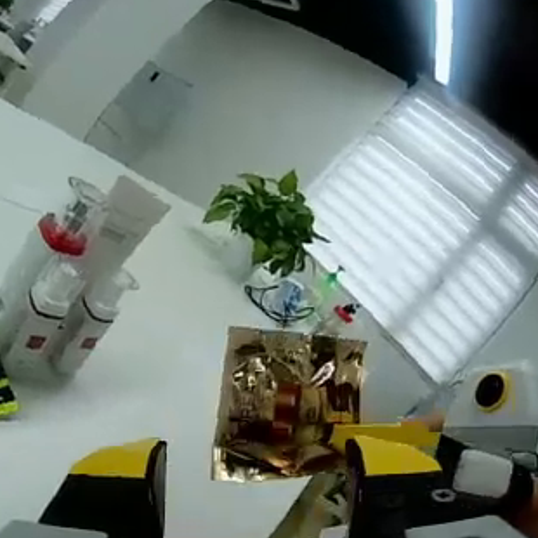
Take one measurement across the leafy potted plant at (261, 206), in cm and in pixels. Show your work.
Actual span ≈ 32.5 cm
Endpoints: (237, 184), (306, 249)
Span in the image = √((306 − 237)² + (249 − 184)²) = 95 px
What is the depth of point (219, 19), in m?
3.27
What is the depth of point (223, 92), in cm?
304.9
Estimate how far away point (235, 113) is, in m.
2.97
